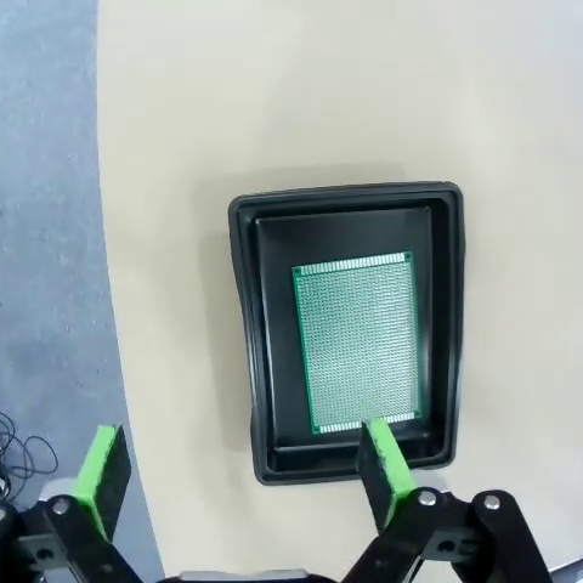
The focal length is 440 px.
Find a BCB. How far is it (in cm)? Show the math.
Location: (358, 341)
Endpoints: (302, 349), (417, 336)
Apparent span = √((417 − 302)² + (349 − 336)²) = 116 px
True span ≈ 7.9 cm
Distance = focal length × true span / apparent span = 440 × 7.9 / 116 = 30.0 cm
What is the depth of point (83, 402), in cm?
125.5
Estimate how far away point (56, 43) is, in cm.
106.5
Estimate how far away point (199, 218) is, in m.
0.278
